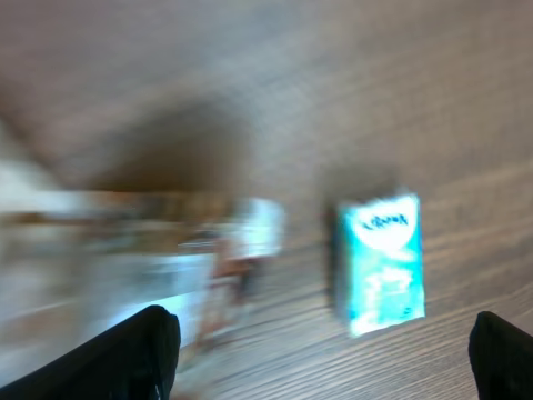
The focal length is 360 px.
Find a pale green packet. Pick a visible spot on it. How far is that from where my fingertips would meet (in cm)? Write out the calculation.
Where the fingertips would meet: at (318, 328), depth ≈ 9.5 cm
Pale green packet: at (380, 281), depth ≈ 19.7 cm
Forward = object depth - fingertip depth = 19.7 - 9.5 = 10.2 cm
Right of the fingertips ≈ 3.3 cm
Down from the fingertips ≈ 1.0 cm
Straight-line distance = sqrt(forward^2 + right^2 + down^2) = sqrt(10.2^2 + 3.3^2 + 1.0^2) = 10.8 cm
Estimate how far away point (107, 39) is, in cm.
17.1
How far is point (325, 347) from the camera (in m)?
0.231
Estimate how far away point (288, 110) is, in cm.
19.9
